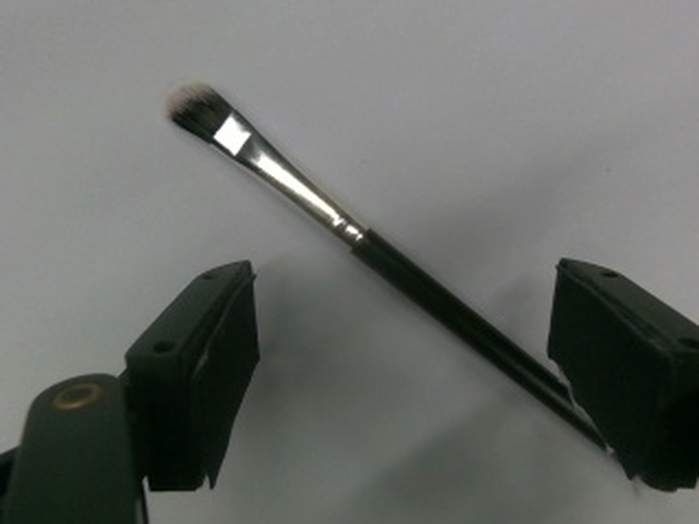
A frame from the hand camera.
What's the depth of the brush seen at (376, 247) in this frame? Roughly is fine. About 112 mm.
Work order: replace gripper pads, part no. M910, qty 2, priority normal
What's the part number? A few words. Part no. M910
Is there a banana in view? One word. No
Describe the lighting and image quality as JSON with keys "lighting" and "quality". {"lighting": "dim, with soft shadows", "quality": "slightly soft and grainy"}
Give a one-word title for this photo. Brush
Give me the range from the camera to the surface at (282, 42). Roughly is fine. About 110 mm.
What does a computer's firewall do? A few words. Filters network traffic
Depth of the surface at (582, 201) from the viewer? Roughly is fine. About 117 mm.
